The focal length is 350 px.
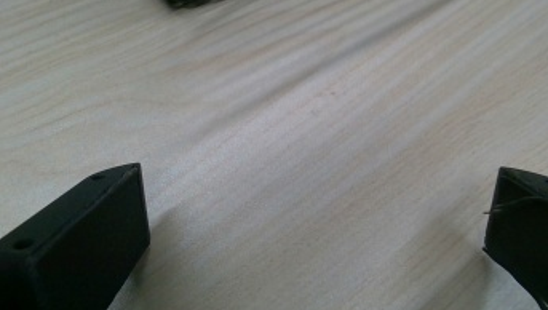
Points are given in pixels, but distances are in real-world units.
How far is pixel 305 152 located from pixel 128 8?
0.314 ft

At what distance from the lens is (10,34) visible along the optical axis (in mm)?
137

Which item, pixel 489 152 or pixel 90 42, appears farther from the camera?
pixel 90 42

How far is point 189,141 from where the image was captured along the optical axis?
0.378 feet

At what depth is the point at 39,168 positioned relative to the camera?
0.365 ft

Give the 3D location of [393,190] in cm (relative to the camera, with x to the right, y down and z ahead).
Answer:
(3.8, 1.1, 10.7)

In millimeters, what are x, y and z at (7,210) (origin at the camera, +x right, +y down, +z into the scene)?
(-79, 16, 105)

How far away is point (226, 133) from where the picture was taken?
0.117 meters

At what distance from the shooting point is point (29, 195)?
107 mm

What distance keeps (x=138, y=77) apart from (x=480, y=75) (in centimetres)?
12.7

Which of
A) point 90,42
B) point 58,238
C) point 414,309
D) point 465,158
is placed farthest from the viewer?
point 90,42

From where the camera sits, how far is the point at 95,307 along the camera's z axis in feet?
0.214

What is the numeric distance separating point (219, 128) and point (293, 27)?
5.3 centimetres

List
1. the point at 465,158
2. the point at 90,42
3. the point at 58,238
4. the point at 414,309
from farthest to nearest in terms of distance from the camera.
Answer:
the point at 90,42 → the point at 465,158 → the point at 414,309 → the point at 58,238

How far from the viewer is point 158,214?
0.341 ft

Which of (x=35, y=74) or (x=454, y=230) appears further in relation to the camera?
(x=35, y=74)

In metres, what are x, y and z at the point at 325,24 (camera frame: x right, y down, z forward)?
(0.021, -0.052, 0.139)

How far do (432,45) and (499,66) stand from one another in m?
0.026

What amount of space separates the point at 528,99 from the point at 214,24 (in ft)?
0.399

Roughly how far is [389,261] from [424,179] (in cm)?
2.9

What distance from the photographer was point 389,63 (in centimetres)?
13.1

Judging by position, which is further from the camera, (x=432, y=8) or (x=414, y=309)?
(x=432, y=8)

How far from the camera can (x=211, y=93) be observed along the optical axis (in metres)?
0.124
